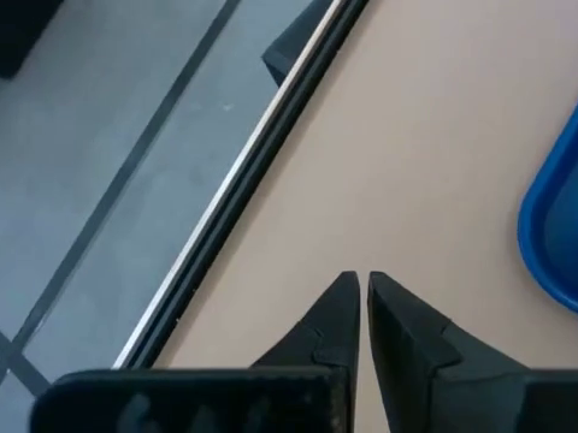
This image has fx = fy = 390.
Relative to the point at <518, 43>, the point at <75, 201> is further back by 1414 mm.
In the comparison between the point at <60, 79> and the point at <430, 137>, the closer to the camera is the point at <430, 137>.
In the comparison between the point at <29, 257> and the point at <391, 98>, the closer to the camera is the point at <391, 98>.
